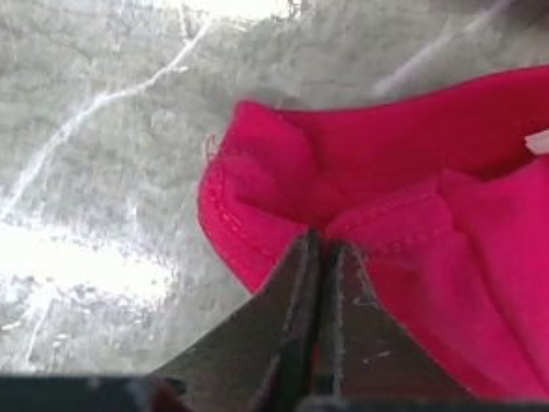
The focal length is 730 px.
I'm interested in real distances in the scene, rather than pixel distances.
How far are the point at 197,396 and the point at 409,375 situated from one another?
24mm

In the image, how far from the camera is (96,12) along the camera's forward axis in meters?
0.184

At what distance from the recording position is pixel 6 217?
7.62 inches

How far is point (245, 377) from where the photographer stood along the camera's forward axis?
0.081 meters

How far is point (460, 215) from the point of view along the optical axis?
17.7 centimetres

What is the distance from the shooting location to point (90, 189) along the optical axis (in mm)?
192

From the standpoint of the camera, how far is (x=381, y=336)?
3.67 inches

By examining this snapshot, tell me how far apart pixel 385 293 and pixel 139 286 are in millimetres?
66

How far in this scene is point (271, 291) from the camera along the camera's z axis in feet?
0.372

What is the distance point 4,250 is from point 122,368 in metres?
0.043

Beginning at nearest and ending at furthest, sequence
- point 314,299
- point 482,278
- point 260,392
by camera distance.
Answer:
point 260,392 → point 314,299 → point 482,278

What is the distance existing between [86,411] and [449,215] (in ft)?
0.499

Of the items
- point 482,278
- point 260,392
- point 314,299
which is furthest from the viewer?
point 482,278

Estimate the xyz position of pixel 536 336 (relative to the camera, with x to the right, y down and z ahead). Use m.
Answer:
(0.064, 0.032, 0.174)

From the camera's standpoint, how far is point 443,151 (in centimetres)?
18.3

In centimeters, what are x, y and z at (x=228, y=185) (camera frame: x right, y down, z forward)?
(-1.1, -0.5, 18.0)

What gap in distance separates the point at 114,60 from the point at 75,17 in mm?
14

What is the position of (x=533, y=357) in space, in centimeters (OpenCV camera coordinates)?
(6.3, 3.7, 17.5)

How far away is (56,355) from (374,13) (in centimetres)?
12.2

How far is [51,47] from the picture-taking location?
185 mm

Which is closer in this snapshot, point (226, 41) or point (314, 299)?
point (314, 299)

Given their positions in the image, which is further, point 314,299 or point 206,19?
point 206,19
